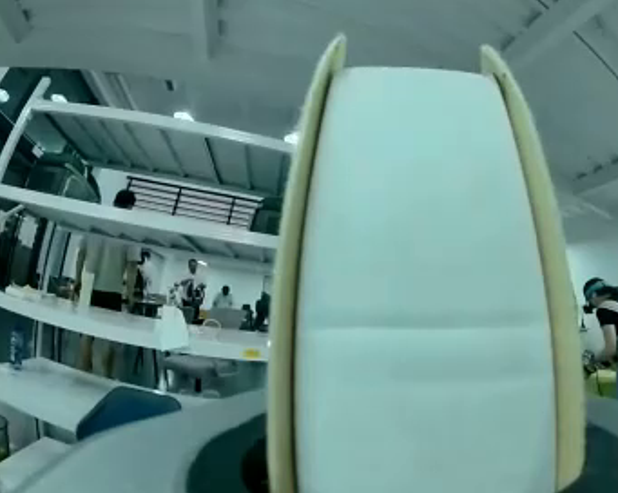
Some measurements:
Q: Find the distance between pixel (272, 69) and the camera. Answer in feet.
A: It's about 6.2 feet away.
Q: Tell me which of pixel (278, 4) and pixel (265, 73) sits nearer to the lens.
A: Pixel (278, 4) is the nearer one.
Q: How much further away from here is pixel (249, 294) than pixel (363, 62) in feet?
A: 12.0 feet, approximately.
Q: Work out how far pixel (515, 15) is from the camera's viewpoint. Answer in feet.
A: 3.2 feet from the camera.
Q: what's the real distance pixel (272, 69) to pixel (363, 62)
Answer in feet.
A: 2.2 feet or so.
